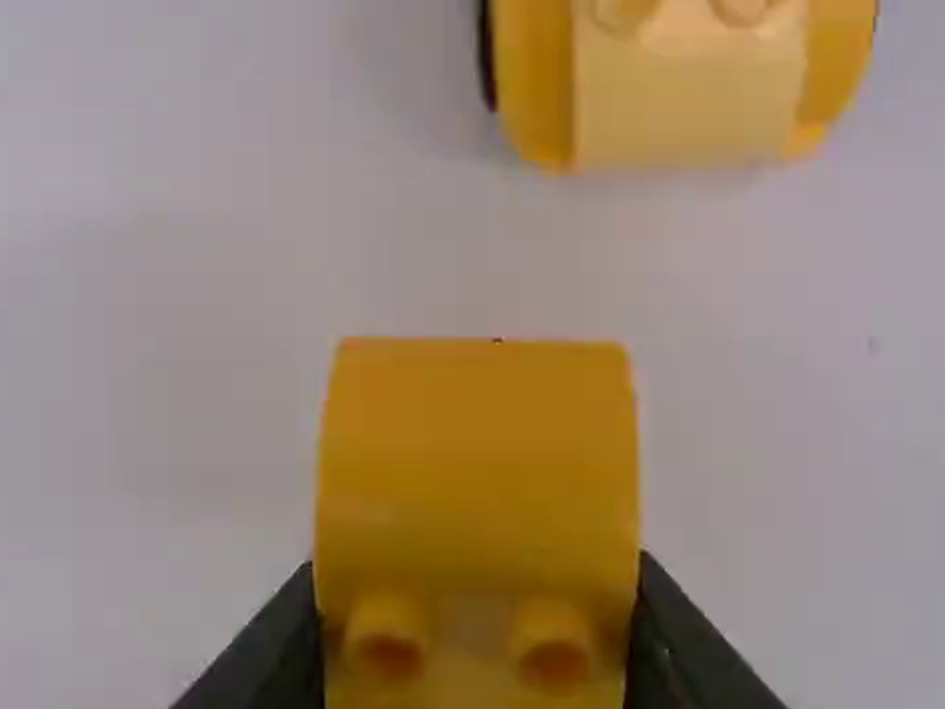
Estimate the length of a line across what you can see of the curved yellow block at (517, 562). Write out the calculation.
Real size ≈ 3.1 cm
Edge pixels: (315, 562), (637, 562)
Apparent size = 637 − 315 = 322 px
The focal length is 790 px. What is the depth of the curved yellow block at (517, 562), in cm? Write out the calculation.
Distance from the camera = focal length × real size / apparent size = 790 × 3.1 / 322 = 7.6 cm
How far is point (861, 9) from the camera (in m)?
0.11
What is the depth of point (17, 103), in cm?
15.7
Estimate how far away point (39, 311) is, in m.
0.17
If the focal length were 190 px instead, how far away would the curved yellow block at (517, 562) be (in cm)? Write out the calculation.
Distance from the camera = focal length × real size / apparent size = 190 × 3.1 / 322 = 1.8 cm
